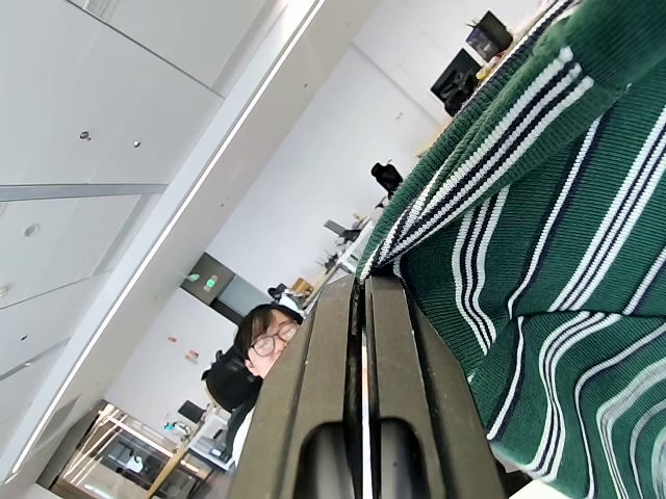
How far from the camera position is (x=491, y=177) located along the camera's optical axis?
0.243 feet

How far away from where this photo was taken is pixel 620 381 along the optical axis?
0.134 metres

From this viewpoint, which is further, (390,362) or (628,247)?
(628,247)

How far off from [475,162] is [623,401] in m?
0.139

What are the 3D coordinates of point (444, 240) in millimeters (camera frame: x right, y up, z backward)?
(30, 8, -97)

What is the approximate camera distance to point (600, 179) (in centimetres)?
8.9

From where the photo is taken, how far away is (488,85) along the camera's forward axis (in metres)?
0.072

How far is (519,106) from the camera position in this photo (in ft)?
0.215

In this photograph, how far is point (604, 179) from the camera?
3.50 inches

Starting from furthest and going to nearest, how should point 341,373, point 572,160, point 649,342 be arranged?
point 649,342
point 572,160
point 341,373

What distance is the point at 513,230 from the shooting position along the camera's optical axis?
98 mm

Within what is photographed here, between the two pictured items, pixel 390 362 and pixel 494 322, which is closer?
pixel 390 362

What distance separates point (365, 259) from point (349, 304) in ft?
0.050

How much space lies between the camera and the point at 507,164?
73 millimetres

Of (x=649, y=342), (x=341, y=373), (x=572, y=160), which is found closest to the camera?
(x=341, y=373)

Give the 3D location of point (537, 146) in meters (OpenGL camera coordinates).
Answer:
(0.042, 0.027, -0.071)

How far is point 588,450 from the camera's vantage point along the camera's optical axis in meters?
0.137

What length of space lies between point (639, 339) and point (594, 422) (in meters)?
0.041

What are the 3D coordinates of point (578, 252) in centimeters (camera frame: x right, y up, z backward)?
(7.6, 0.5, -10.4)

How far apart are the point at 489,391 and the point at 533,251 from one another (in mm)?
62

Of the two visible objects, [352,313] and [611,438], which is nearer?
[352,313]

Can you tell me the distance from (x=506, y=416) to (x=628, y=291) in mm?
68

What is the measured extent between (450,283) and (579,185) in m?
0.045
